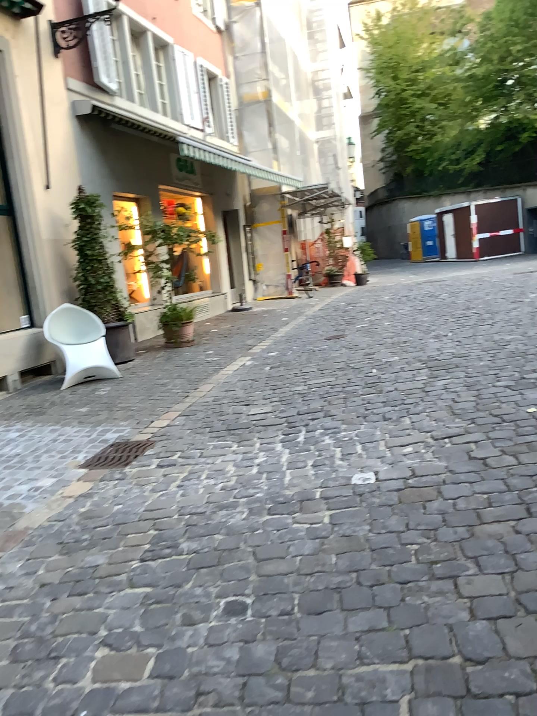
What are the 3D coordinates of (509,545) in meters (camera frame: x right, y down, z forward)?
(0.92, 0.75, 2.27)

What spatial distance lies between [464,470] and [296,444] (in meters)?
1.22

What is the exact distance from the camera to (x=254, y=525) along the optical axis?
9.30ft

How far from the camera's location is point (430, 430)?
3.67m

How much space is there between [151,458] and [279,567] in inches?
75.7

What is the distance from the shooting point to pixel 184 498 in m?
3.34

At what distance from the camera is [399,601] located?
207cm

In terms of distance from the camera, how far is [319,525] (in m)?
2.72

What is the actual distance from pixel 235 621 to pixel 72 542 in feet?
4.06

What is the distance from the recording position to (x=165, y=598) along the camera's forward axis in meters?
2.37

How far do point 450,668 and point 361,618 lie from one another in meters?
0.37

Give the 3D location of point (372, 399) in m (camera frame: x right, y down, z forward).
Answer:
(0.81, 0.38, 4.58)

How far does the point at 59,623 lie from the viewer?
2.34m

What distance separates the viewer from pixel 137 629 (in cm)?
220

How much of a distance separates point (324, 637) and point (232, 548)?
77cm

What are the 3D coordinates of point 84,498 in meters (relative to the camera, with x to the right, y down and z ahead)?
(-1.11, 0.89, 3.58)

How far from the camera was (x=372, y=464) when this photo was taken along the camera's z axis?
3.34 m
